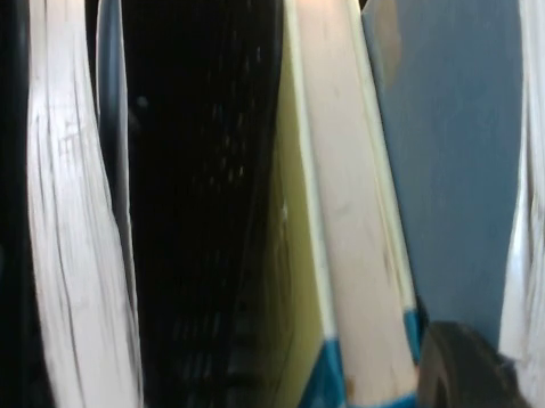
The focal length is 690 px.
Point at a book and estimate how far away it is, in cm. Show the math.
Pixel: (82, 299)
Edges: (29, 192), (108, 186)
Apparent size = √((108 − 29)² + (192 − 186)²) = 79 px
Actual size ≈ 1.8 cm
Depth = focal length × actual size / apparent size = 690 × 1.8 / 79 = 15.7 cm
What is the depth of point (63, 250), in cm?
15.3
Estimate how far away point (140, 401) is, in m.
0.140
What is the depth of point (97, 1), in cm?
19.9
